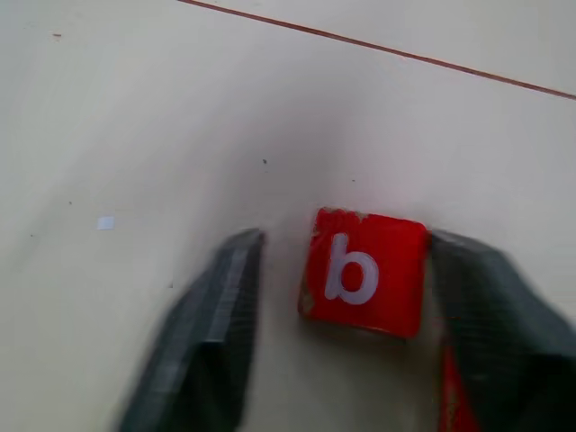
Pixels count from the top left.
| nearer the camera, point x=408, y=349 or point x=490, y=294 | point x=490, y=294 |
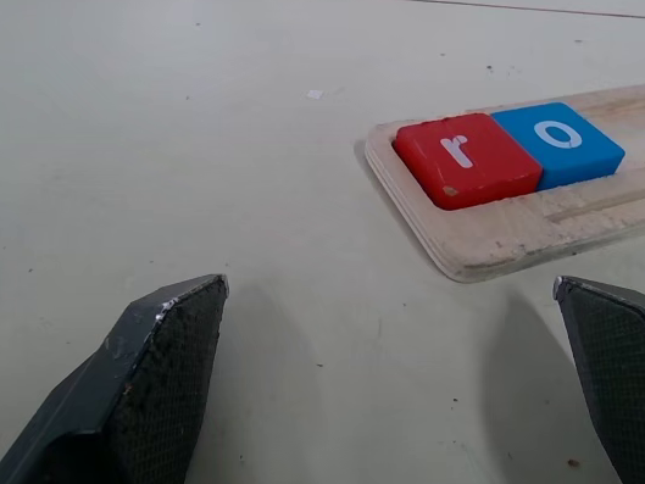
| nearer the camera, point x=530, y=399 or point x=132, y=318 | point x=132, y=318 |
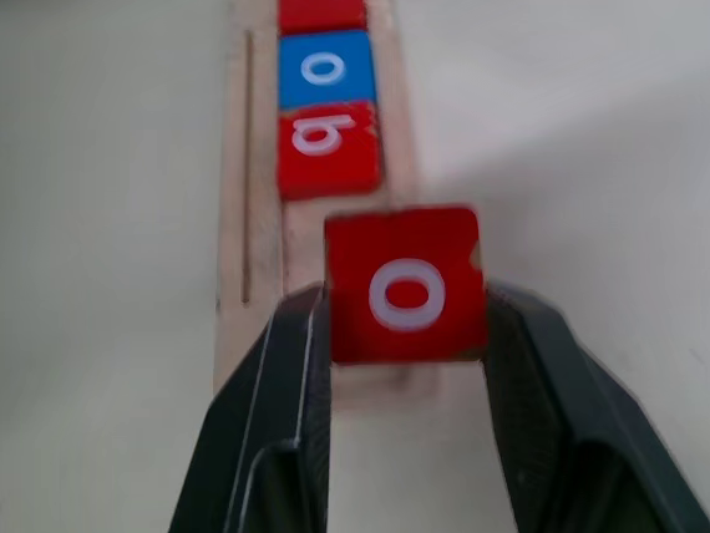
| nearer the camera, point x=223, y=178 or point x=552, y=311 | point x=552, y=311 |
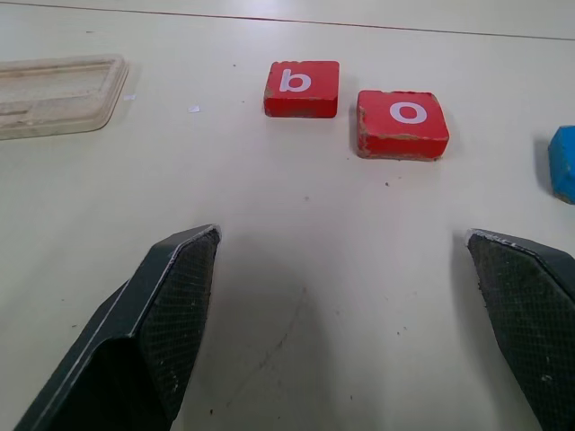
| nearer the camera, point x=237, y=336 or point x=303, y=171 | point x=237, y=336 |
